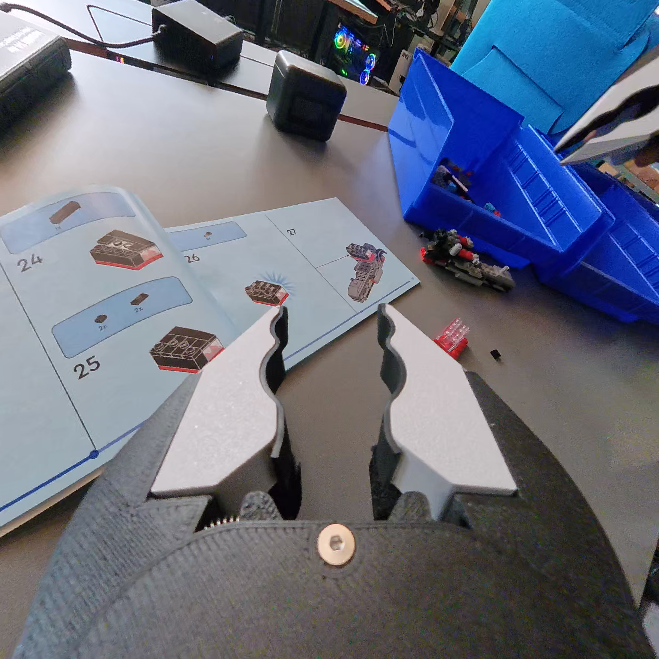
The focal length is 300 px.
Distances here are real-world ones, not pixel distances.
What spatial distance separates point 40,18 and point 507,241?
19.75 inches

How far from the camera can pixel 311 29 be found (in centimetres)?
332.1

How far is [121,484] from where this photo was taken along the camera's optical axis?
0.06 metres

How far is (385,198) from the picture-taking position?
373 mm

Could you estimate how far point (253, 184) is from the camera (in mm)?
279

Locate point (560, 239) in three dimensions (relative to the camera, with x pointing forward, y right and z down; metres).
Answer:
(0.372, 0.284, -0.110)

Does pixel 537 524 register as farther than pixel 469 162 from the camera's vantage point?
No

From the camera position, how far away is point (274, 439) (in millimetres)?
72

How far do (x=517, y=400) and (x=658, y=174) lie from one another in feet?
5.31

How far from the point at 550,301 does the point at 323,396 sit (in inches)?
14.81

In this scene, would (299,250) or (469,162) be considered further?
(469,162)

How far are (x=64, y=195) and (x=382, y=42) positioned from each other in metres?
3.72

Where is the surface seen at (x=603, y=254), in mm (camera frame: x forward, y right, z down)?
(529, 483, -132)

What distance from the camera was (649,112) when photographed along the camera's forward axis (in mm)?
300

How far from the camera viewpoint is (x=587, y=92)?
1.602 ft

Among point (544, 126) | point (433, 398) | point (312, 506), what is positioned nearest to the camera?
point (433, 398)

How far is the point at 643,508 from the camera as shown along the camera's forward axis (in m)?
0.24

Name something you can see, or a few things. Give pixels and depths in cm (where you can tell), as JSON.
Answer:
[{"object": "open instruction booklet", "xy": [170, 292], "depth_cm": 14.5}, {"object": "clear-red brick", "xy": [451, 337]}, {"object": "flat black box", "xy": [14, 70], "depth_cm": 20.4}, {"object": "blue bin", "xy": [482, 229], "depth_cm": 34.4}, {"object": "power adapter", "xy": [197, 38], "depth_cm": 35.0}, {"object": "black cube", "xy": [306, 93], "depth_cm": 33.5}]
